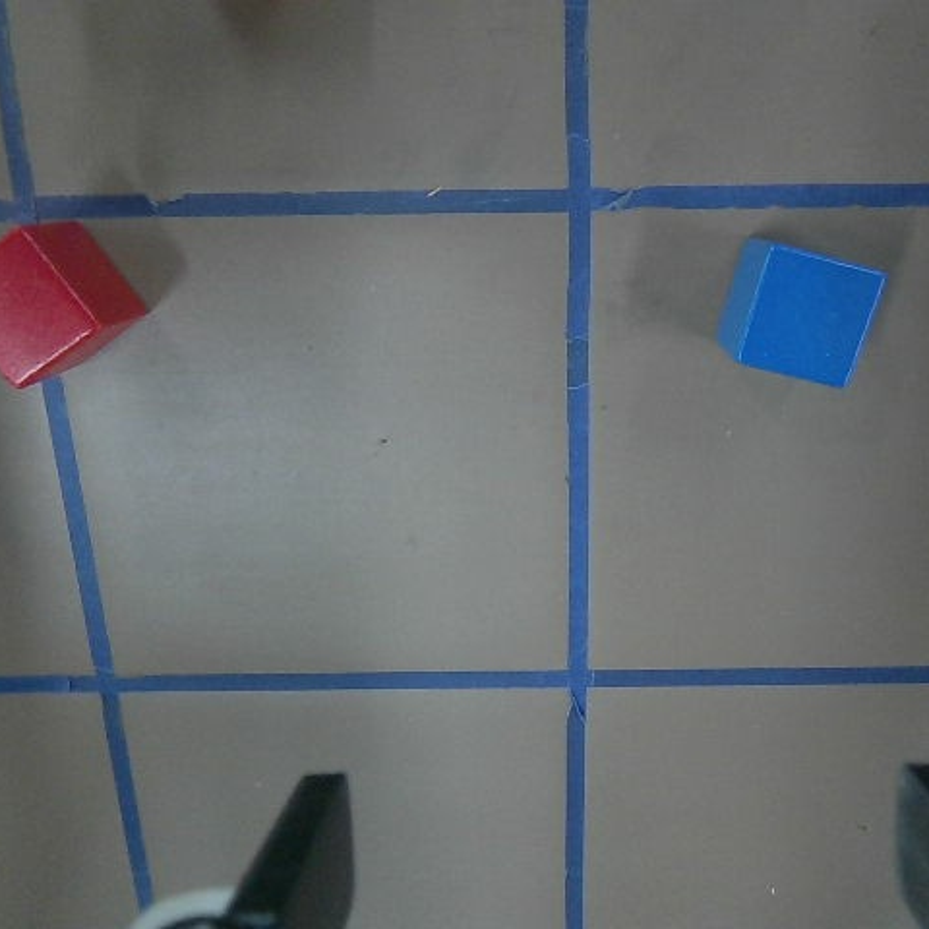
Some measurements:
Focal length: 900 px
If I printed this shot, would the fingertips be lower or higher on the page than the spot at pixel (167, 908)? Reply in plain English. In the shot, the fingertips appear higher than the spot at pixel (167, 908).
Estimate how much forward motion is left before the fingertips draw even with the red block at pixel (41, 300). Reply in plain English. The forward distance from the fingertips along the approach axis to the red block at pixel (41, 300) is 8.4 in.
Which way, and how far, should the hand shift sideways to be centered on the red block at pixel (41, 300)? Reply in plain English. Measured sideways from the fingers, the position of the red block at pixel (41, 300) is 8.6 in left.
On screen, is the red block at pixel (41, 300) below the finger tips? No.
